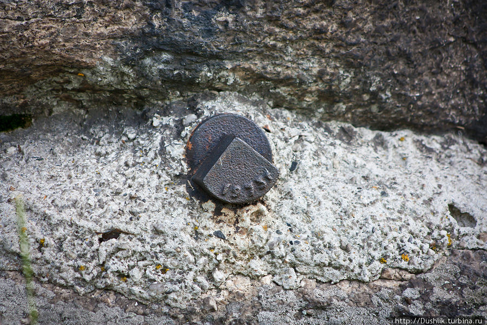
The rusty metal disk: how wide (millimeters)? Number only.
82
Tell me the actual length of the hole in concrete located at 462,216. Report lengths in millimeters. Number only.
31
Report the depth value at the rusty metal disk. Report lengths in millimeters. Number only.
383
